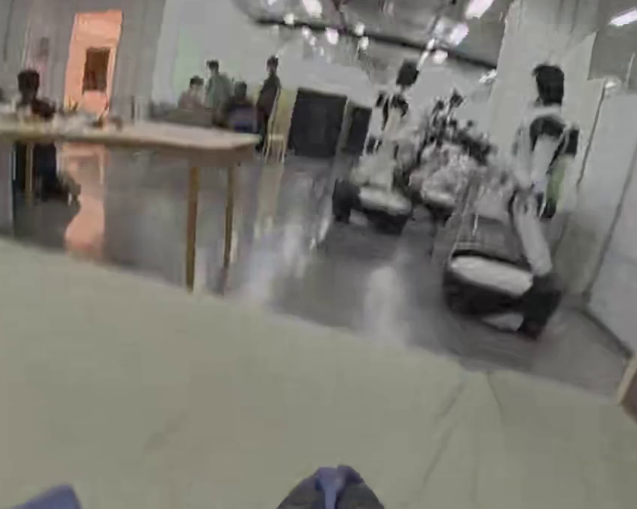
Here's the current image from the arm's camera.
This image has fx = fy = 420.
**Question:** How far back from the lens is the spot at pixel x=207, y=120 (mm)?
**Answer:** ~6252mm

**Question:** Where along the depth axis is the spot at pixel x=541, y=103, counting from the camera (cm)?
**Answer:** ~213.8cm

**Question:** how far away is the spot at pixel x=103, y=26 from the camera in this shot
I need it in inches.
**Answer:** ~248.4in

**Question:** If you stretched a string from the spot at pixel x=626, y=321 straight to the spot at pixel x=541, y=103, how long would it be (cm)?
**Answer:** ~153.3cm

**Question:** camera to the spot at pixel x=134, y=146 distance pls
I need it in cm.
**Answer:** ~176.2cm

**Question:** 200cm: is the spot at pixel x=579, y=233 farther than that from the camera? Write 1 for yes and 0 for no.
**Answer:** 1

